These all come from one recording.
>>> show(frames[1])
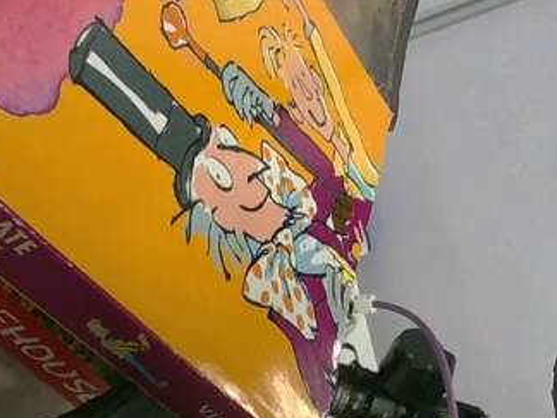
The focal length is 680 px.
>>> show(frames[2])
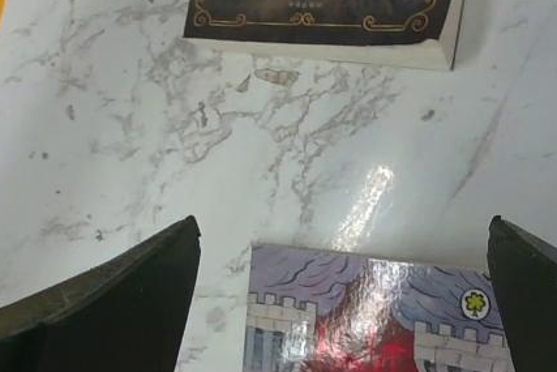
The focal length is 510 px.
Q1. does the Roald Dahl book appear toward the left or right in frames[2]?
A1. Right.

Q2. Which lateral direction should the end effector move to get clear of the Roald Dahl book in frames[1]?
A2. Right.

